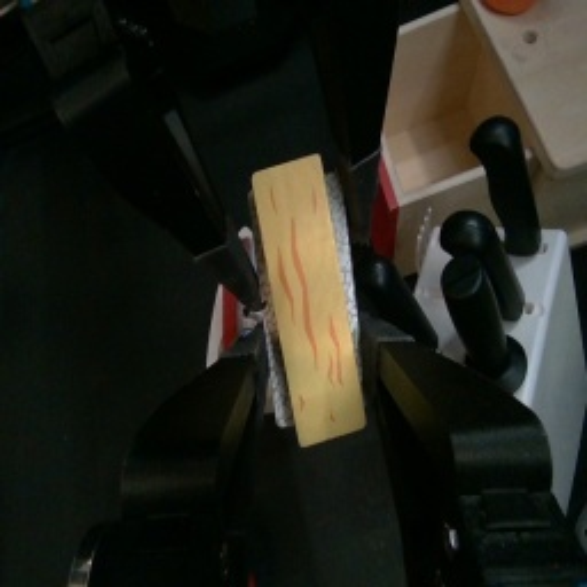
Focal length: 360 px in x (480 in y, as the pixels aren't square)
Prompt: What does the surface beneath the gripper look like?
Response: It is a dark, nearly black surface.

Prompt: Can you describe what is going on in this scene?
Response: A black gripper is around a yellow piece with wavy orange streaks and a bumpy, whitish layer underneath, which looks like toy sushi. To the right is a white holder with black handles sticking out of it. Light wooden furniture with an open compartment is behind the holder.

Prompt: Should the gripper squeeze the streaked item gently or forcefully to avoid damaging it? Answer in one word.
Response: Gently

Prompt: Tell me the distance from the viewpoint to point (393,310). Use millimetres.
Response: ~145 millimetres.

